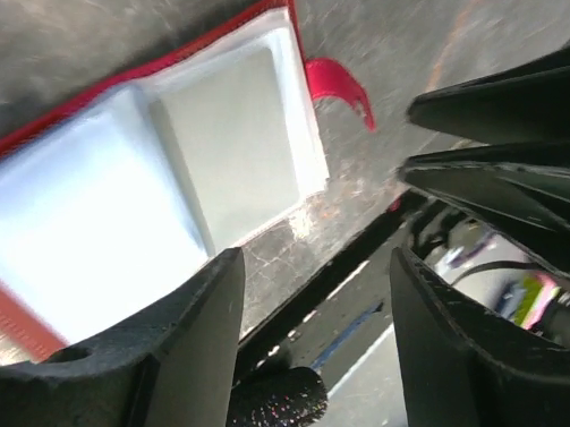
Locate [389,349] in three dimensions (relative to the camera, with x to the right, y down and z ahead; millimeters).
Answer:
(103, 134, 481)

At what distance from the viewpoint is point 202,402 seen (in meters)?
0.096

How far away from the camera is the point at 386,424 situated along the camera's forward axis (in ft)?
1.967

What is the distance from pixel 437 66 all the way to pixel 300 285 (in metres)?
0.169

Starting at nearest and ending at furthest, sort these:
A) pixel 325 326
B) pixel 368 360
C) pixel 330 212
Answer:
1. pixel 330 212
2. pixel 325 326
3. pixel 368 360

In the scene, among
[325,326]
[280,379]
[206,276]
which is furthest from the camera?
[325,326]

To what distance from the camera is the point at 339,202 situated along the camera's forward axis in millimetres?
305

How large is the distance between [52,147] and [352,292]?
260 mm

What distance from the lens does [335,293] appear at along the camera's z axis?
0.356 metres

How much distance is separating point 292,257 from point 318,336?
99 millimetres

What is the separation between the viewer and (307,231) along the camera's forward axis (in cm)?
29.6

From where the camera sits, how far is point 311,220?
0.293 meters

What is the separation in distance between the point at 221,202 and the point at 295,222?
77 millimetres

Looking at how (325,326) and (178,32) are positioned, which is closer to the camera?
(178,32)

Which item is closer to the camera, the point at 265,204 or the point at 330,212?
the point at 265,204

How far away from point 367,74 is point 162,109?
0.132 m

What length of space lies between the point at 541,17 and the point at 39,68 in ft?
1.255

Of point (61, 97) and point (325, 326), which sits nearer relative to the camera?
point (61, 97)

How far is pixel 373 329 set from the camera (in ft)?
1.402

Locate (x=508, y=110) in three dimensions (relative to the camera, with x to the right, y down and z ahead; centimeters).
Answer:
(8.7, -4.0, 18.3)

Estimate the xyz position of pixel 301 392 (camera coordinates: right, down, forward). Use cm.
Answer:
(1.2, 12.0, 33.4)

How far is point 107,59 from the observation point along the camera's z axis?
16.7 cm

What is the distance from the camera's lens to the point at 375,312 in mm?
412
